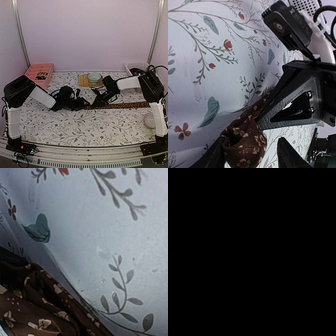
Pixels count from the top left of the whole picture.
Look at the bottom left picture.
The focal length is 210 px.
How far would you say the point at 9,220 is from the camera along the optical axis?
12.6 centimetres

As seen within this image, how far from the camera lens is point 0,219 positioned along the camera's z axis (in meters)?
0.138

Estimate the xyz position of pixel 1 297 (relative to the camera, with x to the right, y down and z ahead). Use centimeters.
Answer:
(-4.0, 2.3, 9.8)

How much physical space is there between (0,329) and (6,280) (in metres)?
0.292

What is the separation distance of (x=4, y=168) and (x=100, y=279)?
0.265 feet

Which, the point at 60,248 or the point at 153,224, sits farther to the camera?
the point at 60,248

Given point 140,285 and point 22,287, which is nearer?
point 140,285

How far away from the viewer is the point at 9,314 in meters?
0.098

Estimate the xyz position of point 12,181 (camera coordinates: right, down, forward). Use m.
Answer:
(-0.038, -0.037, 0.104)

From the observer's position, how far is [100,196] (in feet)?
0.204

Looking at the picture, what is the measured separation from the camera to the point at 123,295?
71 mm

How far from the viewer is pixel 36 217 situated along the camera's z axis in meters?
0.097

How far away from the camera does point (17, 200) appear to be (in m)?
0.107

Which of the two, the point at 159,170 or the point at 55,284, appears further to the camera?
the point at 55,284

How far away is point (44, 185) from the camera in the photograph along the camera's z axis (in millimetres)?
83

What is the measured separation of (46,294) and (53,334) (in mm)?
21

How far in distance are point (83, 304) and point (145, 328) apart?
0.032m

